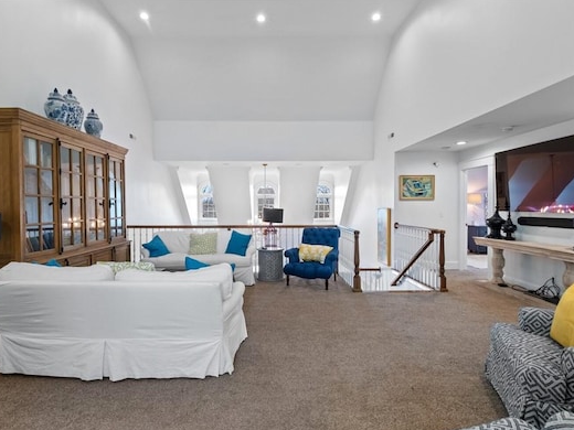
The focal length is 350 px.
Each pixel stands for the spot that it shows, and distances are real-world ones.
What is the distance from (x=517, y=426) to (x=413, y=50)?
21.0 feet

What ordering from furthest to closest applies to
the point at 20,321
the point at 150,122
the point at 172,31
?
the point at 150,122 → the point at 172,31 → the point at 20,321

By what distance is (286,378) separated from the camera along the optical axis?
279 cm

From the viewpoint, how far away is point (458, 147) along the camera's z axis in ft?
23.2

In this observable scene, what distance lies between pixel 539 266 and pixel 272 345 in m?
4.63

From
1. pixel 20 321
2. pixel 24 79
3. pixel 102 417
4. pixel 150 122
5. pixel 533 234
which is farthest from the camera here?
pixel 150 122

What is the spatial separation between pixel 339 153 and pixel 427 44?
321 cm

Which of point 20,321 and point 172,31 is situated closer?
point 20,321

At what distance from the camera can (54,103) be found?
3.99 metres

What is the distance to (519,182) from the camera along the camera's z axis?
5749 mm

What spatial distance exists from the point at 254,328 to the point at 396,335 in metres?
1.54

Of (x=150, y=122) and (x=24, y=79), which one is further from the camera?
(x=150, y=122)

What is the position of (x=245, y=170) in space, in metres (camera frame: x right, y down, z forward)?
(-1.33, -1.41, 10.82)

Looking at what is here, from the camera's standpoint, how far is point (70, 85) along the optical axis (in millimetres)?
4912

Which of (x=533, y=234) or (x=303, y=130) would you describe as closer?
(x=533, y=234)

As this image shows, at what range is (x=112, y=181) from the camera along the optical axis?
5.32 meters

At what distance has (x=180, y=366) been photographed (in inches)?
107

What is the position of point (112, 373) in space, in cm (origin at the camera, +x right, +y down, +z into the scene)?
(-137, 124, 264)

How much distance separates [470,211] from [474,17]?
24.2ft

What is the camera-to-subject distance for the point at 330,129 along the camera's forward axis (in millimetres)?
8550

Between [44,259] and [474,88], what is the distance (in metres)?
5.60

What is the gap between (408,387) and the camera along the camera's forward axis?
272cm

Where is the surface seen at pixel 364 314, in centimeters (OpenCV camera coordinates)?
(97, 126, 443)
